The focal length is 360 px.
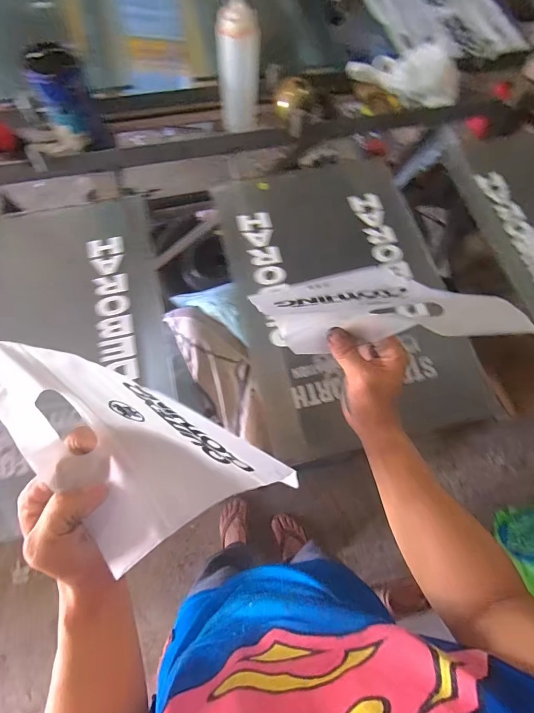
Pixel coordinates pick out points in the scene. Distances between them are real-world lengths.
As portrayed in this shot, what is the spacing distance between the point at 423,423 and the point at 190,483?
1.47 meters

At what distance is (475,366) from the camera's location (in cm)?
143.3

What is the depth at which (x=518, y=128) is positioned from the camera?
111.3 centimetres

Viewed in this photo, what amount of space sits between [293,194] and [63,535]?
2.500ft

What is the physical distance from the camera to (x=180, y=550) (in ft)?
4.29

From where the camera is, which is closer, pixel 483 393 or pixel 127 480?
pixel 127 480

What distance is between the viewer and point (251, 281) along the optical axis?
69.3cm

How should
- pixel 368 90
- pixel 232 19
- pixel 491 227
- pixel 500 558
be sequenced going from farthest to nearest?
pixel 368 90
pixel 491 227
pixel 232 19
pixel 500 558

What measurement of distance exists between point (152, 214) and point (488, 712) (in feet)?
6.02

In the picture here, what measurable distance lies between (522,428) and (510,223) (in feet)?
3.30

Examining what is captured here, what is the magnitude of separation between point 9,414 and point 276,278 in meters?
0.50

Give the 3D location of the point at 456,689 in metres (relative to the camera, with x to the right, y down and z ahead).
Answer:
(0.125, 0.219, 0.236)

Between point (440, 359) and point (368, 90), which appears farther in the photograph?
point (440, 359)

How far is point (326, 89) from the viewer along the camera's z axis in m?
0.88

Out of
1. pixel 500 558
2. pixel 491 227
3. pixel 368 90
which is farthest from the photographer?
pixel 368 90

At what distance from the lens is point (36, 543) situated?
9.36 inches

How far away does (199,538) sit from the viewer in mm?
1339

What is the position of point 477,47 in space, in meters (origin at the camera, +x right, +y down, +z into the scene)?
(0.539, -0.792, 0.921)

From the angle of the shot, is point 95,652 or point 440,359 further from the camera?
point 440,359

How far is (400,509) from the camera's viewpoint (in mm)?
373

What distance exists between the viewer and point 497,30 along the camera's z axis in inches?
38.12

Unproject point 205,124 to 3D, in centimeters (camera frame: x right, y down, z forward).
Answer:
(-14.6, -55.2, 85.5)

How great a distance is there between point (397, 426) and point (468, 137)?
809 mm
